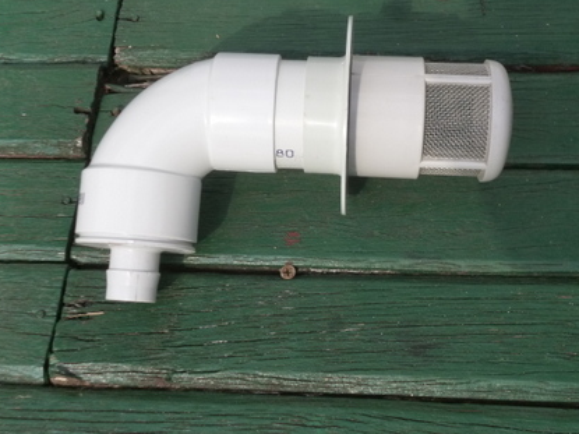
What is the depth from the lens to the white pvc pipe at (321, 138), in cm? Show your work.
Edge pixels: (74, 234), (508, 77)
Physical size across the line of sight ≈ 32.0 cm
Size in pixels = √((508 - 74)² + (234 - 77)²) = 462 px
Focal length ≈ 1020 px
Distance = focal length × physical size / size in pixels = 1020 × 32.0 / 462 = 70.6 cm
